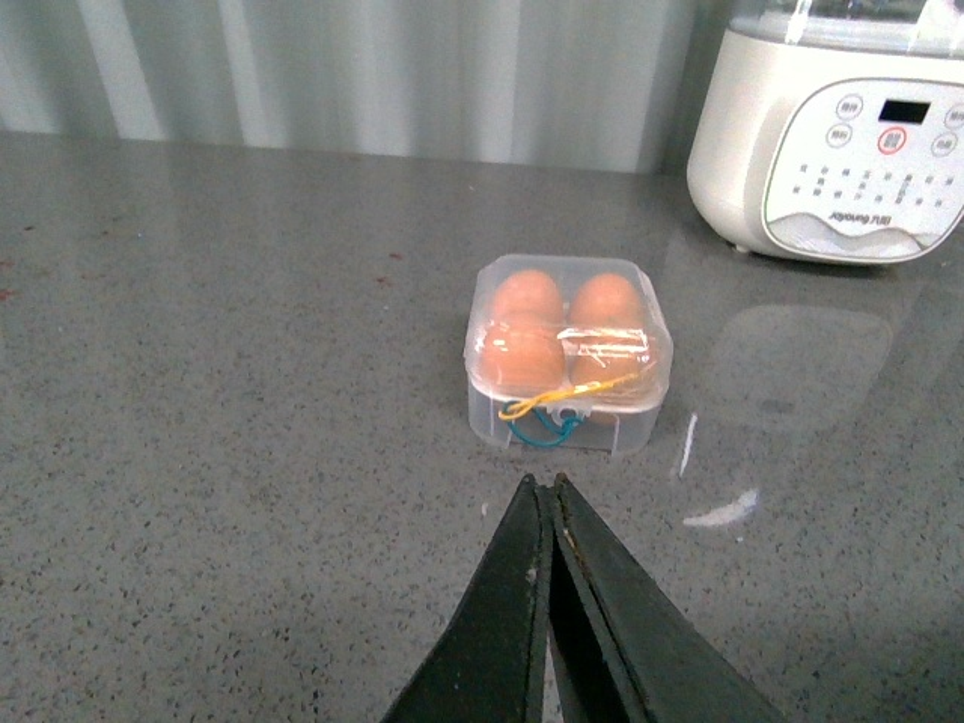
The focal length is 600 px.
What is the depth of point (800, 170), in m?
0.453
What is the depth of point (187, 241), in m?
0.496
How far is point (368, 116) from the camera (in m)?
0.706
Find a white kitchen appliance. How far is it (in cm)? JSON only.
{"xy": [829, 154], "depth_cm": 44.3}
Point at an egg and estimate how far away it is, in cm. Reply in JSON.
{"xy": [530, 292], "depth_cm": 32.5}
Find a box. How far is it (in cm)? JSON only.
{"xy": [567, 338], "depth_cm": 29.3}
